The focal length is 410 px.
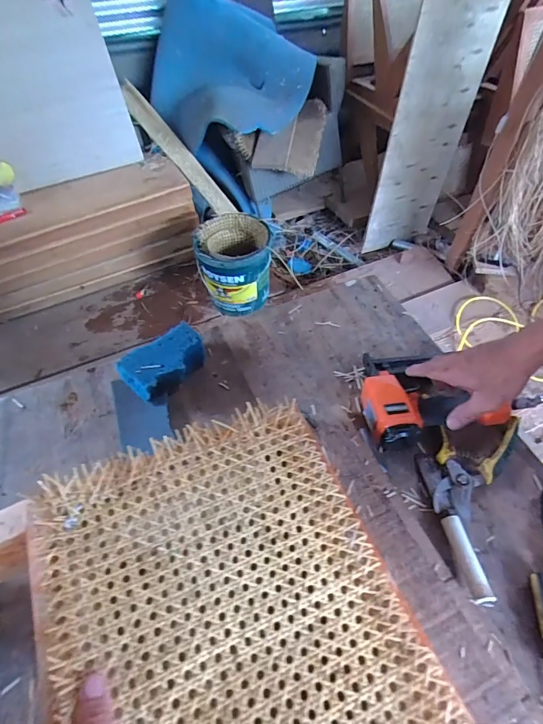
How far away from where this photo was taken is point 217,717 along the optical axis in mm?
328

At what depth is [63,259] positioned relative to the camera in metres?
1.631

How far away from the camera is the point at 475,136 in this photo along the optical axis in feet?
6.852

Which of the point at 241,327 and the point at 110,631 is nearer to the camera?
the point at 110,631

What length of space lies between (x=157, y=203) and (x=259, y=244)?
1.468ft

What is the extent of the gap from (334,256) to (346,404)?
1664 millimetres

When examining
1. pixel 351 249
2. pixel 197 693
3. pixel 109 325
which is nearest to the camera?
pixel 197 693

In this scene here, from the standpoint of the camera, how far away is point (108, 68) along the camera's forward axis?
1.395m

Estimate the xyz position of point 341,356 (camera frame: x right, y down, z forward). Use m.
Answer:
(0.118, -0.009, 0.688)

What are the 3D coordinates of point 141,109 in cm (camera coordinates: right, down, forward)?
(-49.7, -96.3, 155.4)

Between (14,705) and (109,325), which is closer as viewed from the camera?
(14,705)

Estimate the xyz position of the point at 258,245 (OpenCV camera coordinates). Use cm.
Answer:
(-5.2, -47.3, 165.1)

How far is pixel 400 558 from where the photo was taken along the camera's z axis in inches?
16.87

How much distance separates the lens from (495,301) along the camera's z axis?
1.790 m

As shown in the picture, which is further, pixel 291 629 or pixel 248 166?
pixel 248 166

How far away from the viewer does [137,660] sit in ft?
1.132

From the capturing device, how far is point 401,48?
6.678 feet

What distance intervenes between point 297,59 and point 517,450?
5.914 feet

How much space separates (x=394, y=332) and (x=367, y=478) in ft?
1.048

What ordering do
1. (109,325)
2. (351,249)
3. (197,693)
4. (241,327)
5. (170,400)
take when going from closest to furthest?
(197,693), (170,400), (241,327), (109,325), (351,249)

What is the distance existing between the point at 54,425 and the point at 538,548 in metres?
0.673

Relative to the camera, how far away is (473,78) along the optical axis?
1.873 m

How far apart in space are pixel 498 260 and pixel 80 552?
1.861 m
